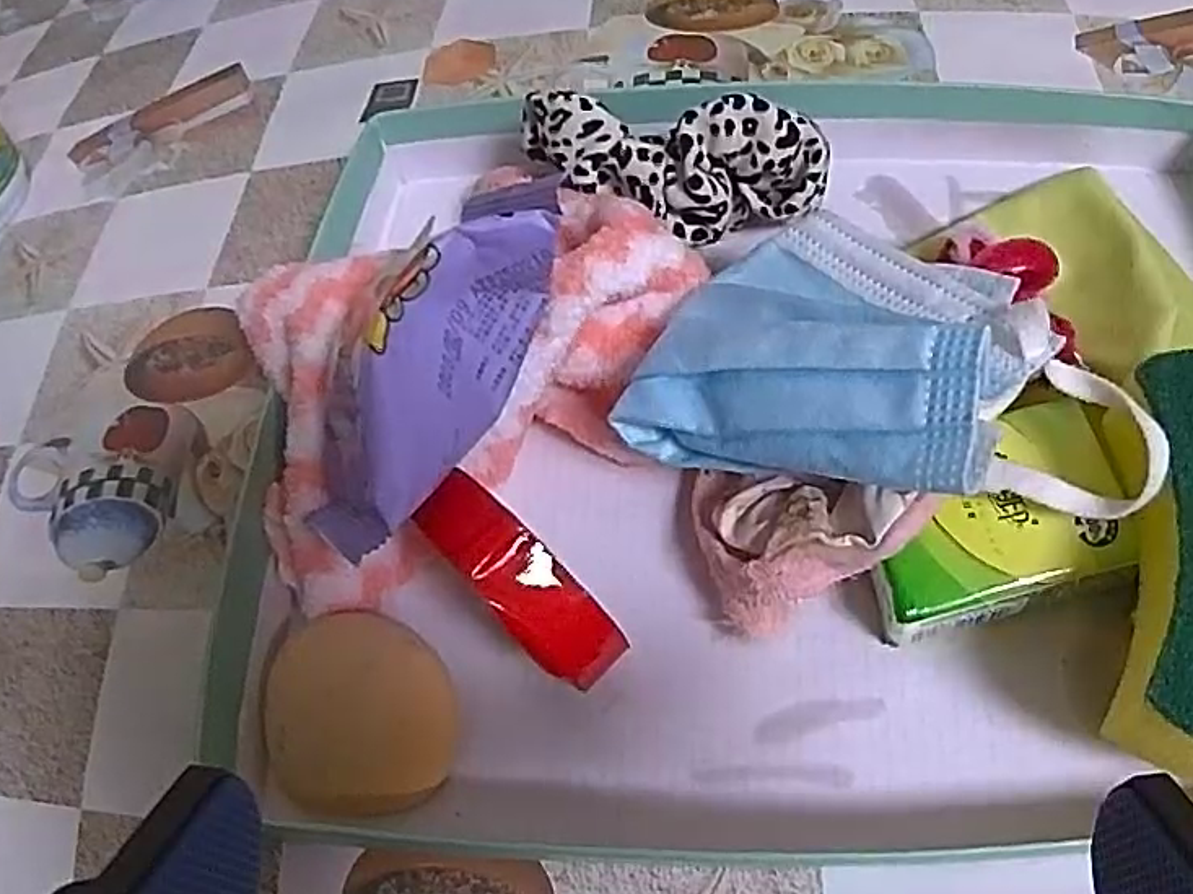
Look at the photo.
<question>Starting your eye at the tan round sponge at (355,697) in the image and moving it to the blue face mask at (843,359), does your gaze move left or right?</question>
<answer>Right</answer>
<question>Moving the tan round sponge at (355,697) only sideways to close the gap with the blue face mask at (843,359), does it go right or left?</question>
<answer>Right</answer>
<question>With a gradient filter shading the upper part of the frame, which of the tan round sponge at (355,697) or the blue face mask at (843,359) receives heavier shading?</question>
<answer>The blue face mask</answer>
